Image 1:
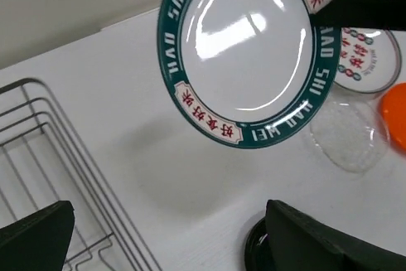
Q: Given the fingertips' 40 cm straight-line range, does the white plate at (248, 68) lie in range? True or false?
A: true
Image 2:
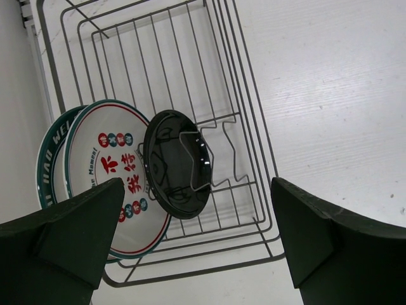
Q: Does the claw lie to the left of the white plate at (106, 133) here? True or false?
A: false
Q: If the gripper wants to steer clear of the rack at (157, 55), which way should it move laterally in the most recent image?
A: right
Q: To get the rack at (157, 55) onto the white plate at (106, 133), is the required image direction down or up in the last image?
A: down
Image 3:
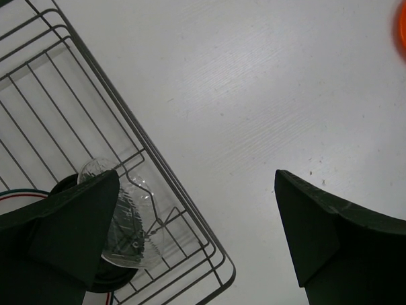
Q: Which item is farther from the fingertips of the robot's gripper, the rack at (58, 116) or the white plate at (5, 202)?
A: the rack
